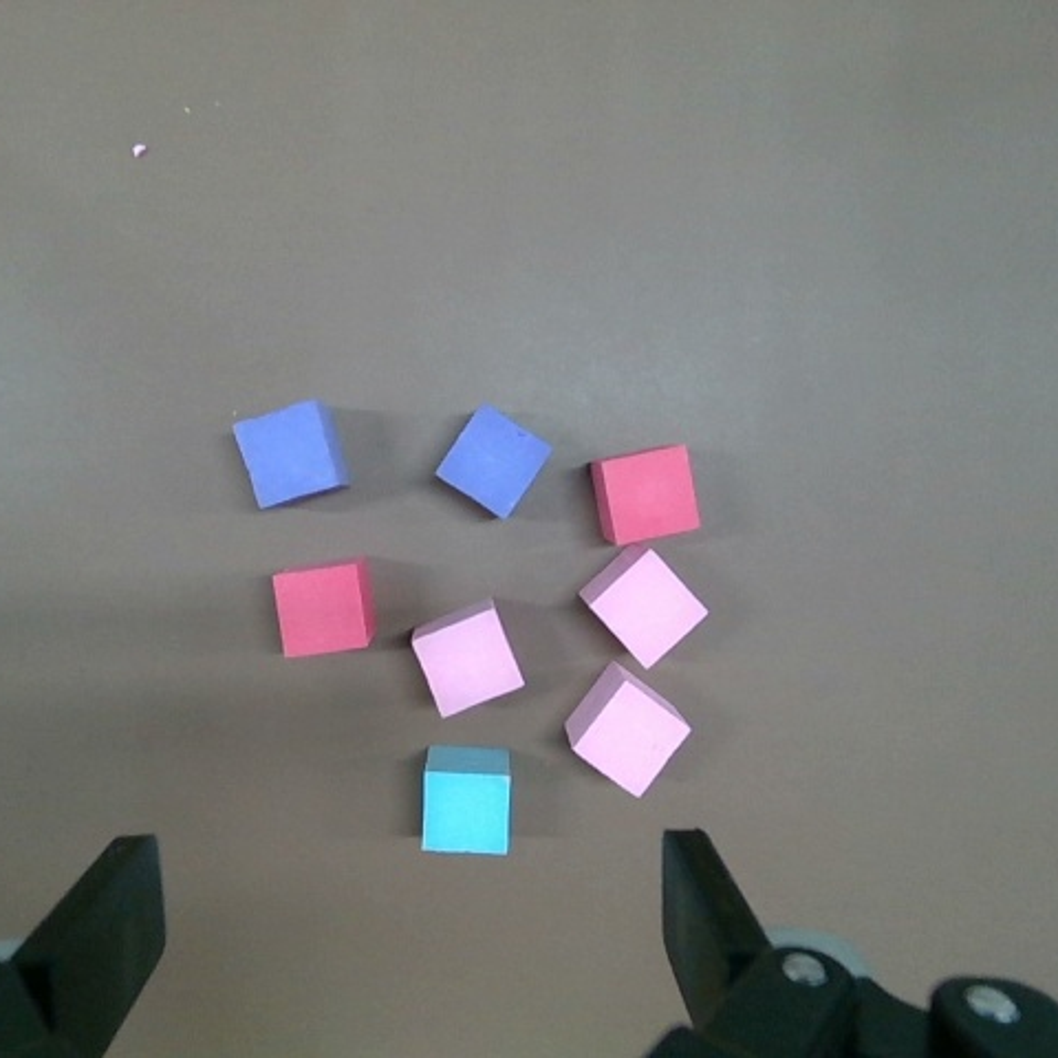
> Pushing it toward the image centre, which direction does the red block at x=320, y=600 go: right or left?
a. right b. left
a. right
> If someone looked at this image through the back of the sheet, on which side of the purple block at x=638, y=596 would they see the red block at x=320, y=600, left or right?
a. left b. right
b. right
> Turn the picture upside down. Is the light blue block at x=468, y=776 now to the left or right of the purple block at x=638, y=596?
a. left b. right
b. right
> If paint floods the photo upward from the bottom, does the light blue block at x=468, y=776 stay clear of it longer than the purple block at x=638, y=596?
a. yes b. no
b. no
